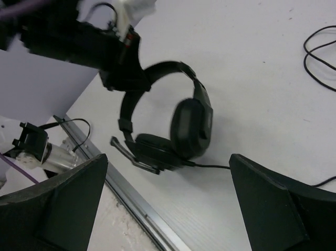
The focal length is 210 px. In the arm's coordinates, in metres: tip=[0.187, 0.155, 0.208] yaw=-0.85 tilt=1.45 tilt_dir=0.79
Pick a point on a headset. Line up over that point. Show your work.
Headset: at (178, 125)
Going straight down, the gripper lands at: (243, 212)
Error right in the image ≈ -0.036 m
Error up in the image ≈ 0.093 m
Image right, in the arm's axes = (cos(yaw), sin(yaw)) = (cos(-0.85), sin(-0.85)) = (0.660, -0.751)
Image up, in the arm's axes = (-sin(yaw), cos(yaw)) = (0.751, 0.660)
Move = error right · image right + error up · image up = -0.036 · (0.660, -0.751) + 0.093 · (0.751, 0.660) = (0.046, 0.088) m
Goal = tip + move = (0.187, 0.155) + (0.046, 0.088) = (0.233, 0.243) m
Length of the move = √(0.046² + 0.088²) = 0.099 m
Lined up before moving (within 0.02 m)? 0.099 ≥ 0.02, so no
